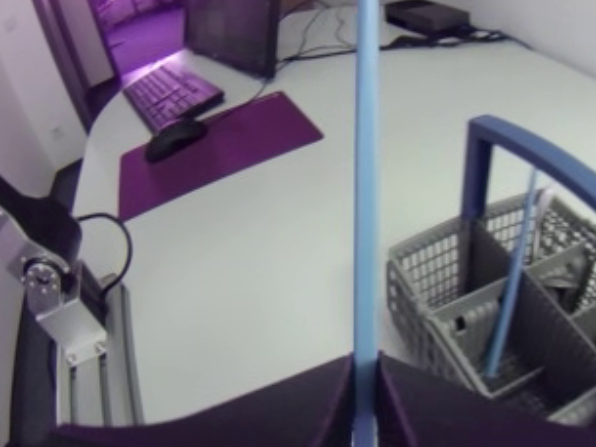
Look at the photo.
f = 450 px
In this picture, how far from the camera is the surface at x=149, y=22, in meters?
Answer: Roughly 5.009 meters.
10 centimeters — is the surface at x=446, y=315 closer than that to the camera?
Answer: No.
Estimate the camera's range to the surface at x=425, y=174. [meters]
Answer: Roughly 0.565 meters.
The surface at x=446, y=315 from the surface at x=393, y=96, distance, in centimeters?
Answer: Roughly 56.8 centimeters.
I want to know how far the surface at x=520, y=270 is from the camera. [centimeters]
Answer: Roughly 26.7 centimeters.
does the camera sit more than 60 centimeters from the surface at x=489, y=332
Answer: No.
